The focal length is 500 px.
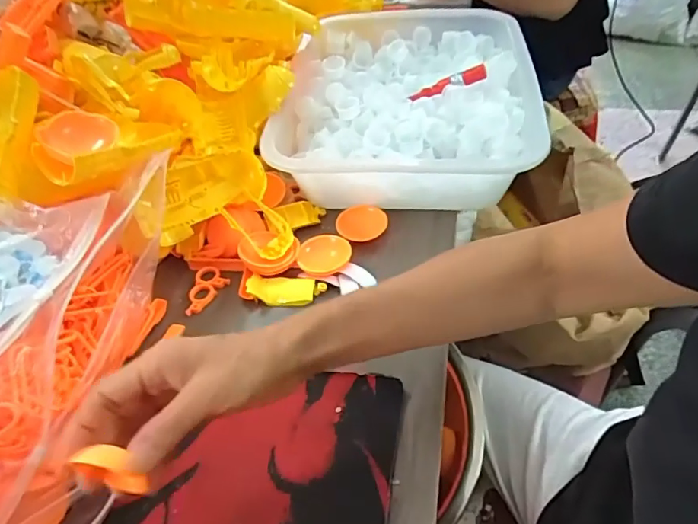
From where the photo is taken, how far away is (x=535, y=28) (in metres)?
0.87

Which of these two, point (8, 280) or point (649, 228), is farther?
point (8, 280)

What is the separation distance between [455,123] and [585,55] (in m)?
0.64

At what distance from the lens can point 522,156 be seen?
0.48m

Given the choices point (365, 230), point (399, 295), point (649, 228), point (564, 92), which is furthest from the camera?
point (564, 92)

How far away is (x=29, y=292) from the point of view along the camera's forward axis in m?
0.40

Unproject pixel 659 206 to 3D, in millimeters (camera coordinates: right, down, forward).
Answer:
(178, -32, 283)

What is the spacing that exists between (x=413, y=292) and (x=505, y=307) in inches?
2.82

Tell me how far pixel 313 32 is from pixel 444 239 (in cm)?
33.8

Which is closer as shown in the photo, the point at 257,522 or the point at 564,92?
the point at 257,522

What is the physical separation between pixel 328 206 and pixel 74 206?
0.823 feet

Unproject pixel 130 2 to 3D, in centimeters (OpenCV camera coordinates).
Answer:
(-27.9, -33.2, 64.7)

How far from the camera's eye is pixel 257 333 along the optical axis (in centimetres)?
31.8

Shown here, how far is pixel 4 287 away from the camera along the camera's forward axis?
1.305ft

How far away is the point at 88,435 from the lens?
0.954 ft

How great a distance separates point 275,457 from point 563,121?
0.72 meters

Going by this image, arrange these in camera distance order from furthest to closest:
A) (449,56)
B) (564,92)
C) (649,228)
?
(564,92)
(449,56)
(649,228)

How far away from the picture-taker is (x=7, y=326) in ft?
1.22

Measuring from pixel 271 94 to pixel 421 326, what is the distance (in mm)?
342

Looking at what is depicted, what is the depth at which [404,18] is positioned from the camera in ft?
2.33

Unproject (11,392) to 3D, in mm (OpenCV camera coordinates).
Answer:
(-241, 93, 363)

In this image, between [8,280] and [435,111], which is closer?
[8,280]

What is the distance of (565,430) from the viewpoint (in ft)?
1.70
